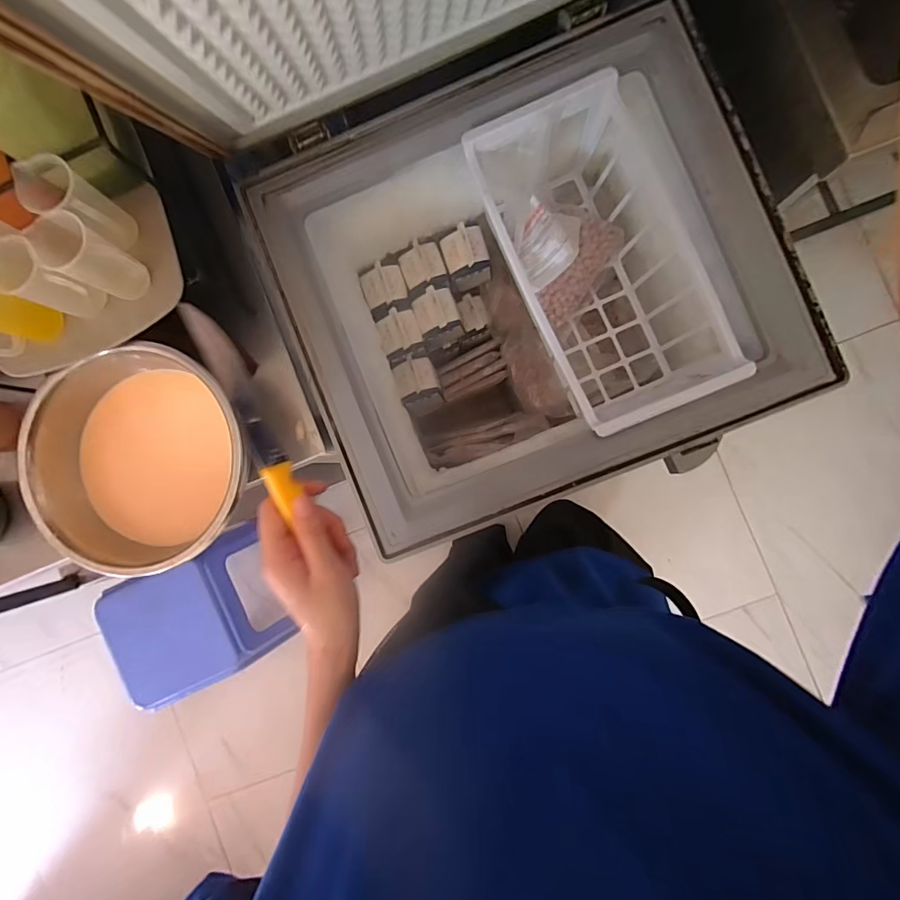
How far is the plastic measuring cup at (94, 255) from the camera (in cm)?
44.8
